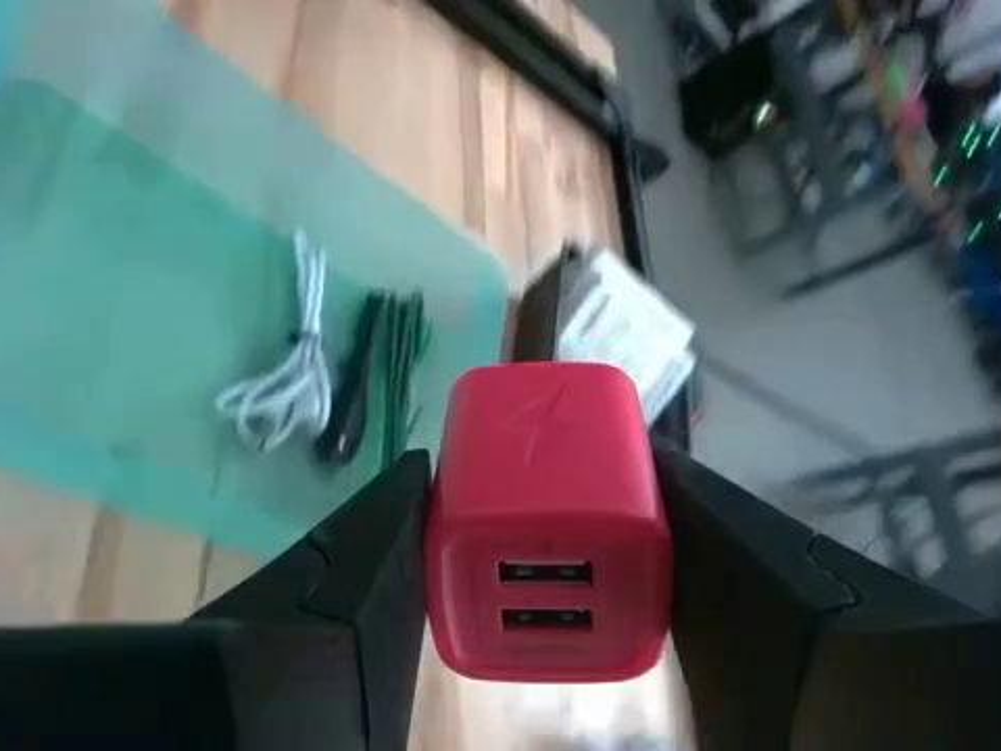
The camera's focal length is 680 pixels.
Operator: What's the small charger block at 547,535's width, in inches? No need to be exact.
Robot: 1in
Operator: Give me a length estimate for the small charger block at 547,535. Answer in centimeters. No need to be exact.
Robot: 5cm
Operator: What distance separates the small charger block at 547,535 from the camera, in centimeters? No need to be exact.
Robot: 8cm
